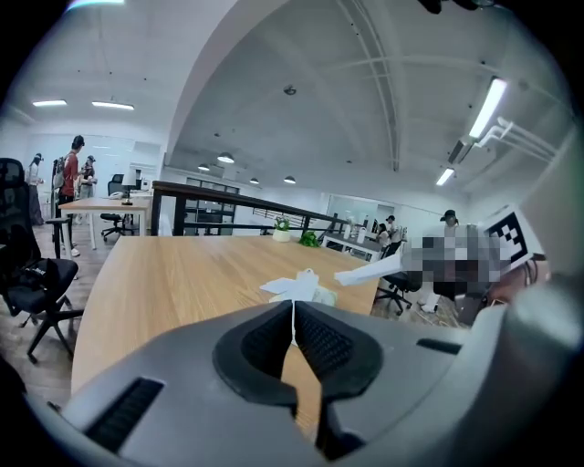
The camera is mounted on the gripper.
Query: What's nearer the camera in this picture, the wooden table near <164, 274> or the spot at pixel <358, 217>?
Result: wooden table near <164, 274>
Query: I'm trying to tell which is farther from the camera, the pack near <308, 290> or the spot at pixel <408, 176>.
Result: spot at pixel <408, 176>
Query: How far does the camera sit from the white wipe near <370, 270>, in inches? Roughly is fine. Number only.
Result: 9
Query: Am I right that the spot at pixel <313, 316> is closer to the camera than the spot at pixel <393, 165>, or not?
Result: Yep.
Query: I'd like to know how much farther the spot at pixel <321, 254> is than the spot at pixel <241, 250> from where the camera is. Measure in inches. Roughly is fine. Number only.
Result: 9
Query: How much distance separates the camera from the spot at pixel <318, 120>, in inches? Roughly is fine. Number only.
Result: 119
